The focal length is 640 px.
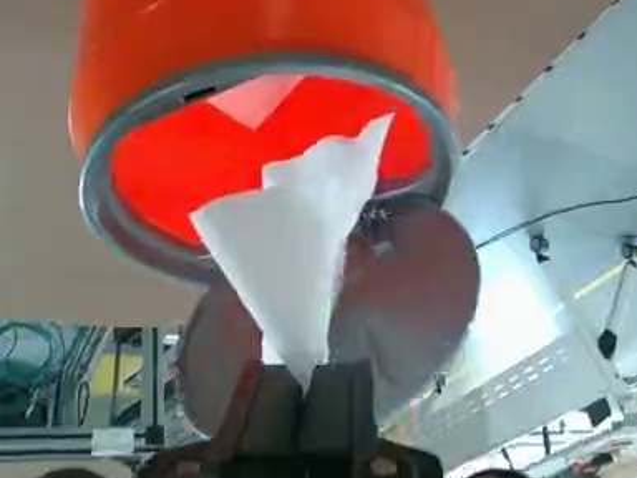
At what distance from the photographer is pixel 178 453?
11.1cm

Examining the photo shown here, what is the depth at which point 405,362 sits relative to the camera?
0.869 feet

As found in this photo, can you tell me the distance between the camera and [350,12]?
0.757ft

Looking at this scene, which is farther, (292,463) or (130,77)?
(130,77)

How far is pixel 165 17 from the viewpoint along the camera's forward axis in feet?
0.760

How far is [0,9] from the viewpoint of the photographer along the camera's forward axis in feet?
1.348

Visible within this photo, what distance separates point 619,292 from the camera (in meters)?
2.553

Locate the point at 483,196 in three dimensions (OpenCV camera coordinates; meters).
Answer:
(0.522, -0.134, 2.001)

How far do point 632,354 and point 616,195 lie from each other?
1.809m

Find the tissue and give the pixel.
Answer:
(296,233)

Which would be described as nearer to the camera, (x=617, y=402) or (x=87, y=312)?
(x=87, y=312)

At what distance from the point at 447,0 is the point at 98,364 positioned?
224.1 cm

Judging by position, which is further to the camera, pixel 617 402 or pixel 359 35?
pixel 617 402

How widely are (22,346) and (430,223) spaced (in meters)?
2.275

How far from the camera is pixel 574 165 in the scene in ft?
6.270

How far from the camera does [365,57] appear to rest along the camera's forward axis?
226 mm

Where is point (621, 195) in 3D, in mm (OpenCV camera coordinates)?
(1015, -146, 2094)

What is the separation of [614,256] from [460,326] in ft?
8.092
